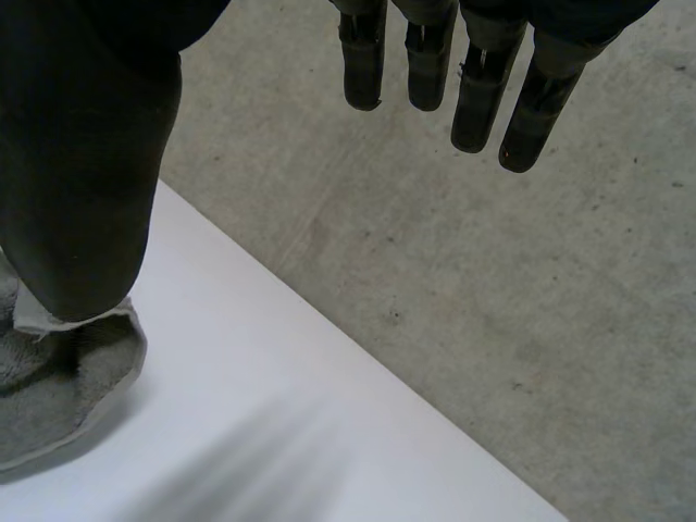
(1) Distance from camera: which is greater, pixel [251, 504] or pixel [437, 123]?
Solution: Pixel [437, 123]
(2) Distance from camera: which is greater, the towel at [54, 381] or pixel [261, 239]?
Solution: Pixel [261, 239]
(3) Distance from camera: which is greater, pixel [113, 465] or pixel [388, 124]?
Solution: Pixel [388, 124]
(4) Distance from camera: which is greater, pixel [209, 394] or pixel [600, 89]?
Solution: Pixel [600, 89]
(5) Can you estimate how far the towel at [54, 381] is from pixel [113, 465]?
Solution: About 6.9 centimetres
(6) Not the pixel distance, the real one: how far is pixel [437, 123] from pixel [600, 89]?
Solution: About 21.8 centimetres
